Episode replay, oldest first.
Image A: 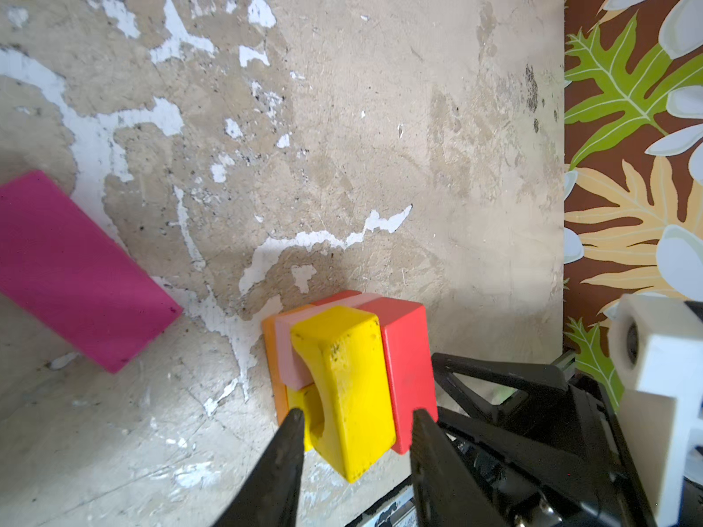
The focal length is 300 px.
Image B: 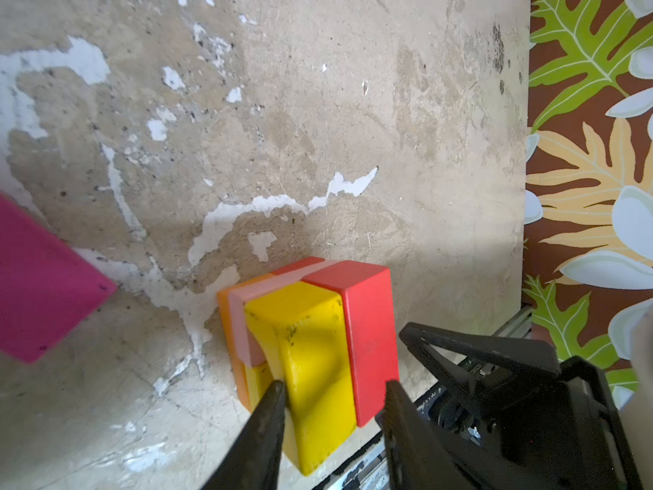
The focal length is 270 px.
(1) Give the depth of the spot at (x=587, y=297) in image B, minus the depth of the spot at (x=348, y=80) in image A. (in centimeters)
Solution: 28.7 cm.
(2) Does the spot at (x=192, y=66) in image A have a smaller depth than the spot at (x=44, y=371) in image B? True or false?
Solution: False.
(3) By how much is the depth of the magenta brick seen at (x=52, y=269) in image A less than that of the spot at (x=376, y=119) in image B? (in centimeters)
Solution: 10.9 cm.
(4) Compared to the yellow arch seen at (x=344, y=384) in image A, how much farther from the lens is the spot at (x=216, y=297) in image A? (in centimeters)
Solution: 2.5 cm.
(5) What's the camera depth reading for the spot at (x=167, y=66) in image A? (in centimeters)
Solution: 12.5 cm.
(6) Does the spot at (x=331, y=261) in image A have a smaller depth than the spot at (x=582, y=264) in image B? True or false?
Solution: True.
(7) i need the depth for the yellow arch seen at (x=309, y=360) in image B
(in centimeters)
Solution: 9.8 cm.
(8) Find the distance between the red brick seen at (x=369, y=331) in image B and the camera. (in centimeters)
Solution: 11.6 cm.
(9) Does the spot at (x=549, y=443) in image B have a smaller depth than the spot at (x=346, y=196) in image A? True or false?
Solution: True.
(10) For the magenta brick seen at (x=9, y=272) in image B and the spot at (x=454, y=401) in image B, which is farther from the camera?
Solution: The spot at (x=454, y=401) in image B.
